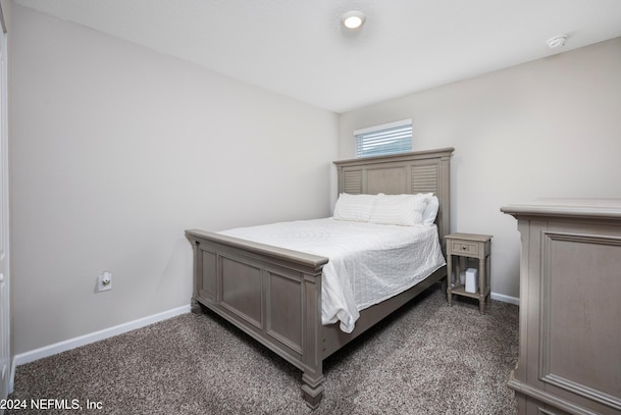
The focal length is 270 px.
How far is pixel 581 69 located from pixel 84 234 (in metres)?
4.29

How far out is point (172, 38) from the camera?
7.24ft

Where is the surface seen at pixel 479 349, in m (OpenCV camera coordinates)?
(1.20, 1.00, 1.88)

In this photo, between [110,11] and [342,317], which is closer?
[342,317]

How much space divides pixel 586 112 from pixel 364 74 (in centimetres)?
198

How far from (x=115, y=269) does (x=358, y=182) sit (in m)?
2.86

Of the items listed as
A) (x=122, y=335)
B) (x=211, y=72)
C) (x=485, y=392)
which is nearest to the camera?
(x=485, y=392)

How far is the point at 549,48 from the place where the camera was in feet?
7.51

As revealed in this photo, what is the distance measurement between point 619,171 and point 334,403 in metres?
2.83

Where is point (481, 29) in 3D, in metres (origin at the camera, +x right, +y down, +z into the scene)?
(1.31, -1.37, 2.03)

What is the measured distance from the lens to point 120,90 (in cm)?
222

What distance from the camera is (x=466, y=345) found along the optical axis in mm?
1939

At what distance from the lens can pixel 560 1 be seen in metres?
1.74

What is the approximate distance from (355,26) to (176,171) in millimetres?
1941

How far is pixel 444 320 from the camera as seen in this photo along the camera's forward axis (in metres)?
2.33

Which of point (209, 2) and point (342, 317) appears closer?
point (342, 317)

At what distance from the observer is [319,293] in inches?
57.1

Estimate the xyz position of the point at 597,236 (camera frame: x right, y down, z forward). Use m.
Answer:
(0.97, 0.10, 0.89)

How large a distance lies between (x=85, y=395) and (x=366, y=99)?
3770 mm

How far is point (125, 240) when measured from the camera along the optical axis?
2256 mm

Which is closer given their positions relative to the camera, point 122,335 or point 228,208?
point 122,335

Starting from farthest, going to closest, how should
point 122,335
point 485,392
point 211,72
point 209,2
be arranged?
point 211,72 → point 122,335 → point 209,2 → point 485,392

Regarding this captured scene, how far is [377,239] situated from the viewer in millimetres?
2103
